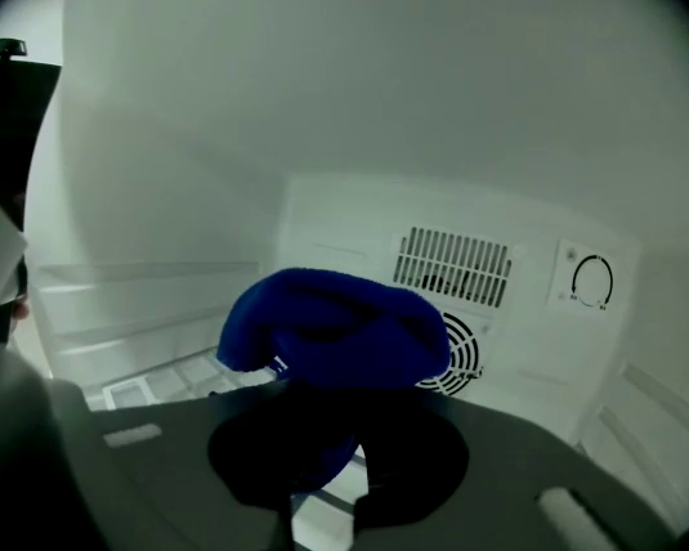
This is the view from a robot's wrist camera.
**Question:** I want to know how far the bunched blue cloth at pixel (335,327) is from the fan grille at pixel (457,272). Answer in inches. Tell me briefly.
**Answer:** About 4.5 in, straight-line.

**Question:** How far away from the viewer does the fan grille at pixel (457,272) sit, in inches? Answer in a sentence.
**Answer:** The camera is 5.3 in from the fan grille at pixel (457,272).

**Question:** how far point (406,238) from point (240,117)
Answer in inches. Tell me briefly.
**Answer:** About 5.6 in, straight-line.

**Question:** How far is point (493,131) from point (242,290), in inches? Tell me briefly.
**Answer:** Estimated: 8.8 in.

